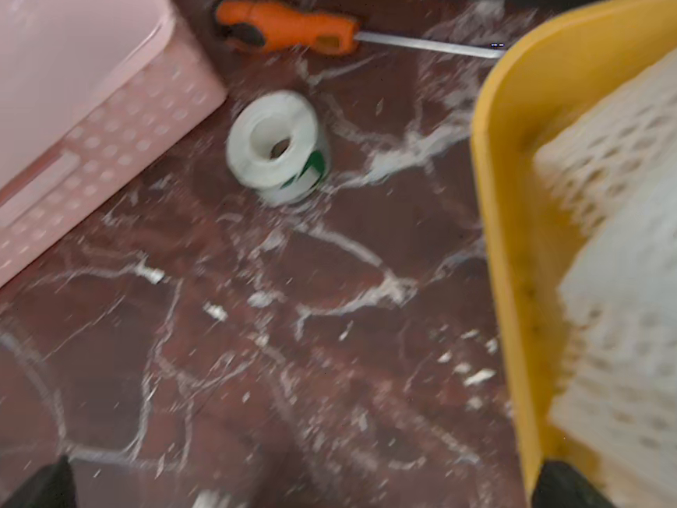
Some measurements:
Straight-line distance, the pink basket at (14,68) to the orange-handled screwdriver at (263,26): 249 millimetres.
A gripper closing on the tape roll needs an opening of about 55 millimetres.
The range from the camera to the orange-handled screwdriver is 323 millimetres.
